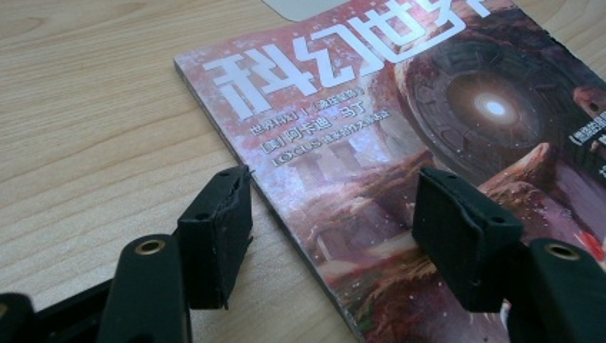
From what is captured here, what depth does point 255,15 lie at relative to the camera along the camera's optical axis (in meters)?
0.189

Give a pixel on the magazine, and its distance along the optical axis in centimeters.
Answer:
[400, 135], 12.4 centimeters

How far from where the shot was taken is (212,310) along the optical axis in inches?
3.61

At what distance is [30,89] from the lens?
5.22 inches

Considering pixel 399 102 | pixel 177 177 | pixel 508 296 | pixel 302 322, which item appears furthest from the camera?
pixel 399 102

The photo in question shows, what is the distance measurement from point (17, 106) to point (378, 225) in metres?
0.150

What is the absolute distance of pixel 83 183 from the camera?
0.362 ft

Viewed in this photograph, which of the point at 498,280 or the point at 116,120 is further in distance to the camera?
the point at 116,120

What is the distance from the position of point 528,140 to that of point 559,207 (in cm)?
4.5

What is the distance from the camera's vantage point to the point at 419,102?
0.484 feet

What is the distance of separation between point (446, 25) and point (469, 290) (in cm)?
16.2

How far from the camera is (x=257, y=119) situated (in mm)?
132

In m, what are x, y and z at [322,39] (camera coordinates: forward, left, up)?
(0.169, -0.010, 0.073)

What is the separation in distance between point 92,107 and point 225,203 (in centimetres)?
9.8

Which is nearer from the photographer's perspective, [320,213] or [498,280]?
[498,280]

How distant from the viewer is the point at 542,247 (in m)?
0.060

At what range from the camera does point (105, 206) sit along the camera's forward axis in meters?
0.106

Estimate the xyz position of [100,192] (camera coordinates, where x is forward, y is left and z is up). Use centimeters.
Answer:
(10.9, 7.2, -0.7)
